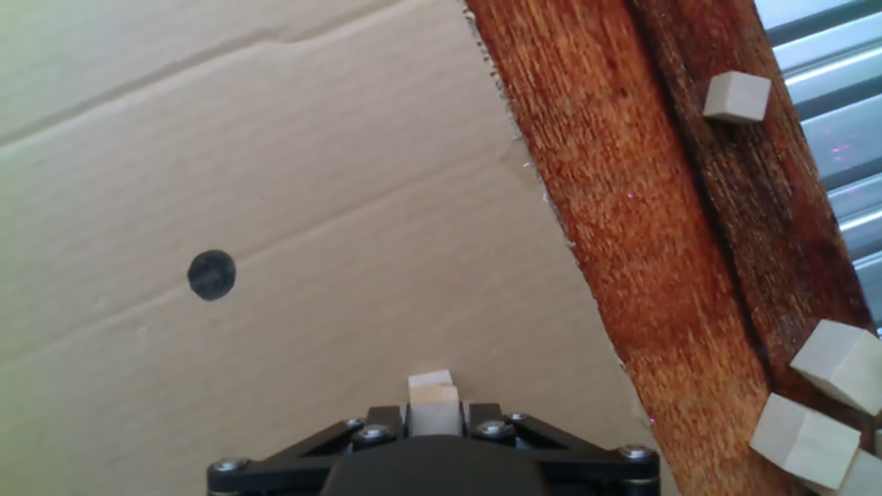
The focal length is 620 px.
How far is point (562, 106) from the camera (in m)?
0.303
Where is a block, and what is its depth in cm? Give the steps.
Pixel: (736, 102)
Edges: (732, 121), (743, 73)
Size in pixels = sqrt((743 - 732)**2 + (121 - 73)**2) = 49 px
Real size ~ 2.3 cm
Distance from the camera = focal length * real size / size in pixels = 620 * 2.3 / 49 = 29.1 cm
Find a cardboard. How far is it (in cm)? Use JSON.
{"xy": [280, 131], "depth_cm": 28.3}
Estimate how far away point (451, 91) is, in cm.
29.1
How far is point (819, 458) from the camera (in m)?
0.293
